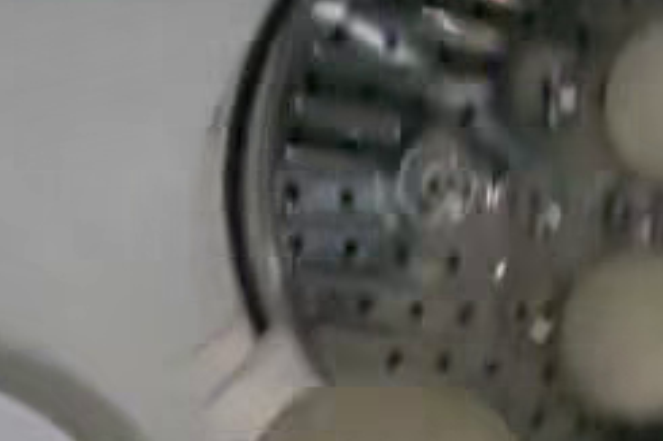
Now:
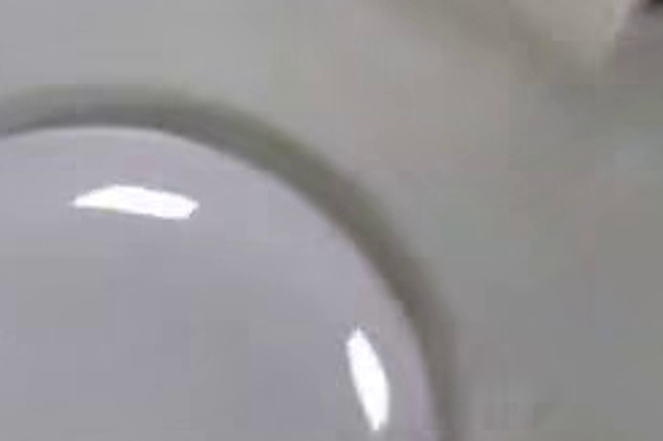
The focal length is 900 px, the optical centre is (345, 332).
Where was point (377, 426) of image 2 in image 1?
out of view
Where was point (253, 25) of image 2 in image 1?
[136, 310]
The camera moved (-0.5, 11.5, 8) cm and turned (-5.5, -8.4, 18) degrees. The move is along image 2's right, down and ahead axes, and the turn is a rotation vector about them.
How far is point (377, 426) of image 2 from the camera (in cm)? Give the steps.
In image 1: out of view, so can't triangulate
Estimated depth ≈ 44.4 cm
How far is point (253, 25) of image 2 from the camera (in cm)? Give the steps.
In image 1: (136, 310)
Lens distortion: small
Corrected for the turn = (136, 310) rotated by (5.5, 8.4, -18) degrees = (259, 270)
Disparity in y = 270 - 25 = 245 px
Pixels from centre = 270 - 332 = -62 px
Depth = (focal length * move down - pixels from centre * move ahead) / disparity = (900 * 11.5 - (-62) * 8) / 245 = (10350 - (-496)) / 245 = 10846 / 245 = 44.3 cm
